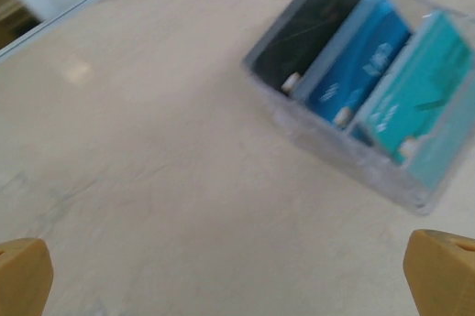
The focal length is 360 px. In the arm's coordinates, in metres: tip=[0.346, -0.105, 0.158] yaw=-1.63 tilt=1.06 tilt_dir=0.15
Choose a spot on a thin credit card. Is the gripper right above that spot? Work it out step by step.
Thin credit card: pixel (347, 70)
Spot straight below the gripper: (306, 302)
Offset right in the image ≈ 0.046 m
Offset up in the image ≈ 0.114 m
Image right, in the arm's axes = (cos(yaw), sin(yaw)) = (cos(-1.63), sin(-1.63)) = (-0.059, -0.998)
Image up, in the arm's axes = (-sin(yaw), cos(yaw)) = (0.998, -0.059)
Move = offset right * image right + offset up * image up = 0.046 * (-0.059, -0.998) + 0.114 * (0.998, -0.059) = (0.111, -0.053) m
Target = tip + move = (0.346, -0.105) + (0.111, -0.053) = (0.457, -0.158) m
Distance to move = sqrt(0.111^2 + (-0.053)^2) = 0.123 m
Lined up (within 0.02 m)? 0.123 >= 0.02, so no
